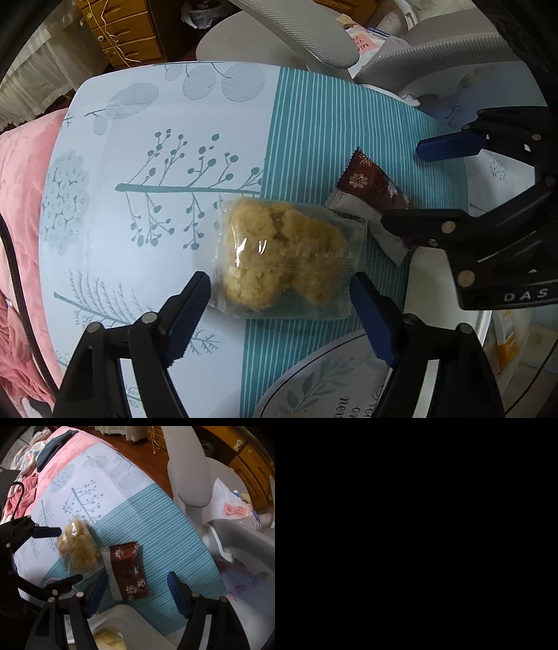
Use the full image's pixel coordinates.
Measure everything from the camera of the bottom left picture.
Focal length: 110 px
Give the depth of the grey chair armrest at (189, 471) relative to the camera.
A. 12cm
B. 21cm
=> A
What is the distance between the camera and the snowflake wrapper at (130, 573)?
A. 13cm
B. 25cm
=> A
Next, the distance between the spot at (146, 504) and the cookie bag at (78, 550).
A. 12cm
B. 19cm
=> A
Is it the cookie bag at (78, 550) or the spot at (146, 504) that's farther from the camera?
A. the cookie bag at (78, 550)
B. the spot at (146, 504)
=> B
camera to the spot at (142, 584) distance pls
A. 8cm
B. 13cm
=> B
